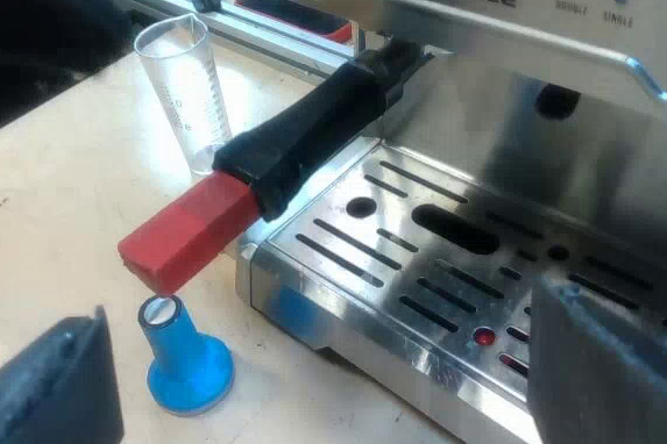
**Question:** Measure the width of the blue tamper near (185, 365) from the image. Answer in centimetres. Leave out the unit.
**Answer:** 4.7

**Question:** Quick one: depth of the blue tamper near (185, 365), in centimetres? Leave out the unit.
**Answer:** 39.9

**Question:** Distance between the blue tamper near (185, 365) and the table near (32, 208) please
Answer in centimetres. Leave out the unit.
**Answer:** 25.8

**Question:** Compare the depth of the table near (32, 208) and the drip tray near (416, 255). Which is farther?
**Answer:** table

